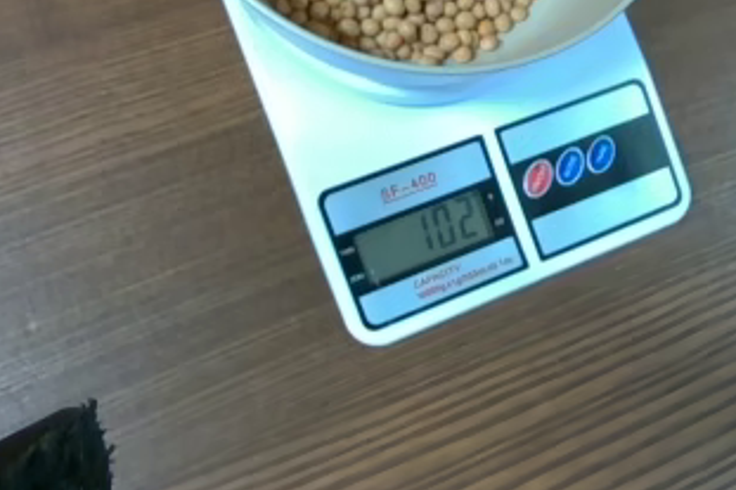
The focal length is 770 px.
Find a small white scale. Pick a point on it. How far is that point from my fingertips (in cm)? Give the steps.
Where the fingertips would meet: at (475, 455), depth ≈ 9.5 cm
Small white scale: at (467, 195), depth ≈ 29.9 cm
Forward = object depth - fingertip depth = 29.9 - 9.5 = 20.4 cm
Right of the fingertips ≈ -0.5 cm
Down from the fingertips ≈ -2.9 cm
Distance = √(forward² + right² + down²) = √(20.4² + (-0.5)² + (-2.9)²) = 20.6 cm
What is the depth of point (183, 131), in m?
0.298
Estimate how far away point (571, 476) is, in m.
0.308
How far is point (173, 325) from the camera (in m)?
0.286
